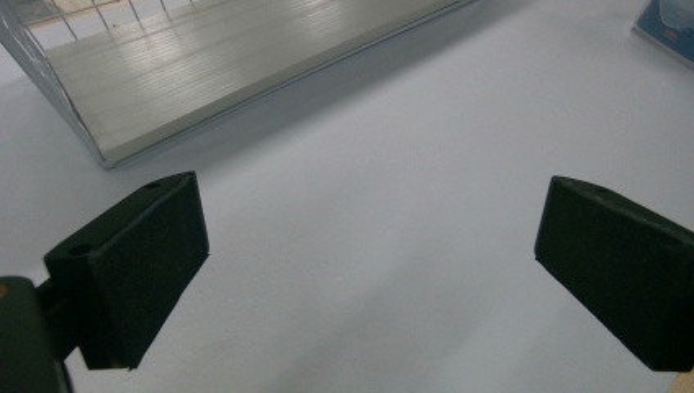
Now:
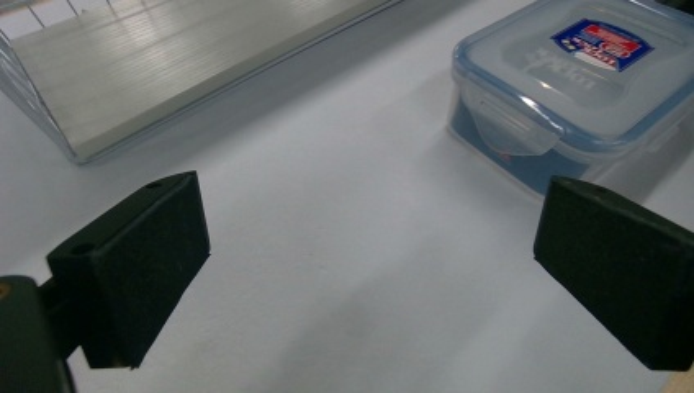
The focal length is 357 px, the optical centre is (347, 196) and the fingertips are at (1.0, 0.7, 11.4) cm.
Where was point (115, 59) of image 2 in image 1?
[143, 72]
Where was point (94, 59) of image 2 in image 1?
[123, 71]
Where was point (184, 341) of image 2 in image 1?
[203, 340]
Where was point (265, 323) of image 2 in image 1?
[282, 325]
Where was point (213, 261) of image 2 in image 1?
[230, 264]
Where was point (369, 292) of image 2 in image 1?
[378, 297]
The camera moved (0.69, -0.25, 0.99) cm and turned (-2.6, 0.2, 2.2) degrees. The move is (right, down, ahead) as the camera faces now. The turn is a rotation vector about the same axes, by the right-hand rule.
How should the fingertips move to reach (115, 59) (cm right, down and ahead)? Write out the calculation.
Match in image 1: (143, 72)
Lens distortion: small
Without the rotation = (143, 72) rotated by (2.6, -0.2, -2.2) degrees = (133, 61)
Parallax in x = 133 - 115 = 18 px
Pixels from centre = 133 - 347 = -214 px
Depth = (focal length · move right - pixels from centre · move ahead) / parallax = (357 · 0.69 - (-214) · 0.99) / 18 = (246.33 - (-211.86)) / 18 = 458.19 / 18 = 25.5 cm
Right of the camera ≈ -16.8 cm
Down from the camera ≈ -9.9 cm
Offset = (right, down, depth) - fingertips = (-16.8, -9.9, 25.5) - (1.0, 0.7, 11.4) = (-17.8, -10.6, 14.1) cm
Between the fingers? no
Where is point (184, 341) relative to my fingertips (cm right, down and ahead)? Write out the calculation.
Match in image 1: (203, 340)
Lens distortion: small
Without the rotation = (203, 340) rotated by (2.6, -0.2, -2.2) degrees = (209, 327)
Parallax in x = 209 - 184 = 25 px
Pixels from centre = 209 - 347 = -138 px
Depth = (focal length · move right - pixels from centre · move ahead) / parallax = (357 · 0.69 - (-138) · 0.99) / 25 = (246.33 - (-136.62)) / 25 = 382.95 / 25 = 15.3 cm
Right of the camera = (x - centre x) · depth / focal length = (184 - 347) · 15.3 / 357 = -7.0 cm
Down from the camera = (y - centre y) · depth / focal length = (341 - 196) · 15.3 / 357 = 6.2 cm
Offset = (right, down, depth) - fingertips = (-7.0, 6.2, 15.3) - (1.0, 0.7, 11.4) = (-8.0, 5.5, 3.9) cm
Between the fingers? no
